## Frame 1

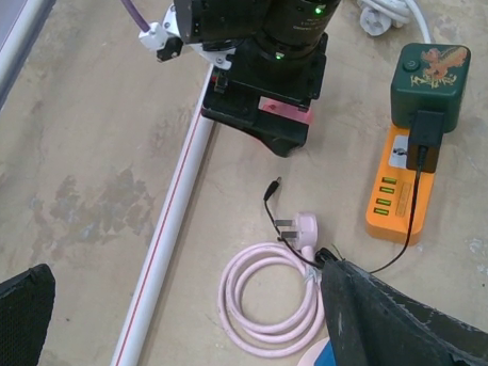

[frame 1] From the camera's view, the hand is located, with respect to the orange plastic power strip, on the left.
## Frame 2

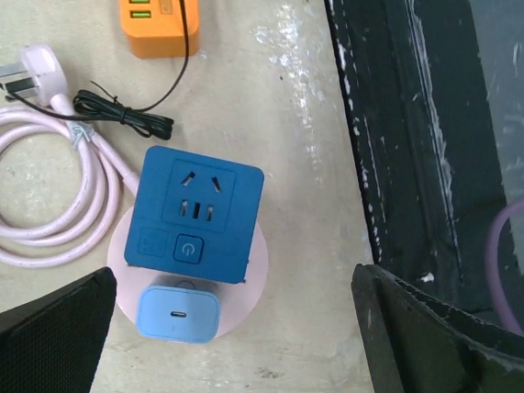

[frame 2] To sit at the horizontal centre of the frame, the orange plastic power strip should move right.
